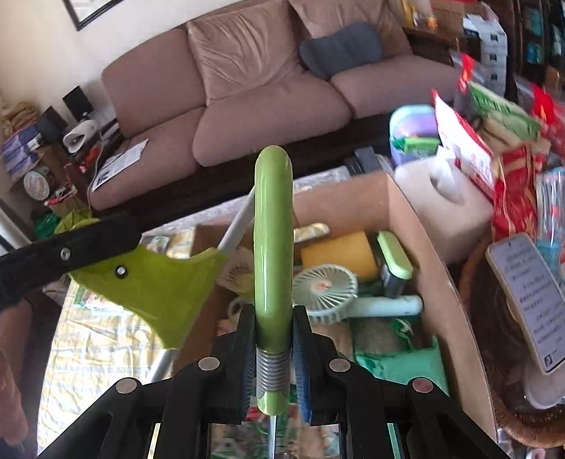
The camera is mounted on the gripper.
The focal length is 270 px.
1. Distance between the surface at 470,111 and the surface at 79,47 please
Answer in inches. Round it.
About 82 in
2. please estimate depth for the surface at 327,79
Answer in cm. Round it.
About 116 cm
